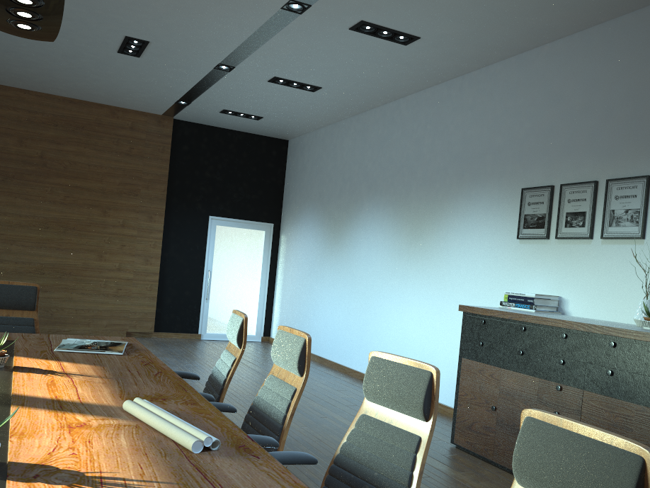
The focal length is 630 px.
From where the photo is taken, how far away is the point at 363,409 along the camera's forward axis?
254 centimetres

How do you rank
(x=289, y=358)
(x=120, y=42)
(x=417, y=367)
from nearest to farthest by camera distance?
(x=417, y=367), (x=289, y=358), (x=120, y=42)

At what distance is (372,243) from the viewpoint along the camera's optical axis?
27.7 ft

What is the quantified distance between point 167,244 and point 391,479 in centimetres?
889

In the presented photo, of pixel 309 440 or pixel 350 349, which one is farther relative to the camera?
pixel 350 349

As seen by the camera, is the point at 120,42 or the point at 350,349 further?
the point at 350,349

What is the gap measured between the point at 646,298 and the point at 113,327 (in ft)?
26.3

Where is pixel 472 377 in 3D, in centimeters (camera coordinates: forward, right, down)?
(526, 125, 112)

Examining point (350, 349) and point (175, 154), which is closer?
point (350, 349)

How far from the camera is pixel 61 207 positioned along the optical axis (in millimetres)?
9790

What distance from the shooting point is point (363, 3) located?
5444mm

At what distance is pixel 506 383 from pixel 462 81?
362 centimetres

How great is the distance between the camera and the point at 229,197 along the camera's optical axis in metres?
11.1

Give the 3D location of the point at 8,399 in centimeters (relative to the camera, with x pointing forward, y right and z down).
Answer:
(248, -127, 62)

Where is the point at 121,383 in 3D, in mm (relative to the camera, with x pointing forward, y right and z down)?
(2952, -971, 665)

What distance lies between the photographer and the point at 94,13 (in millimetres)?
6230

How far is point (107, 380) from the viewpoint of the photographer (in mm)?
2988

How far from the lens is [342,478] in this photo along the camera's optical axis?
243cm

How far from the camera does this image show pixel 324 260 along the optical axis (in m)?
9.72

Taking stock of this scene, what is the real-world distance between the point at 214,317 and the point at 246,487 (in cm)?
943

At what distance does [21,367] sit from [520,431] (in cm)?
251

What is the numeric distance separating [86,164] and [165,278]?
87.6 inches

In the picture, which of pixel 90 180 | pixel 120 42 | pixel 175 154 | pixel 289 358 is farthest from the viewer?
pixel 175 154
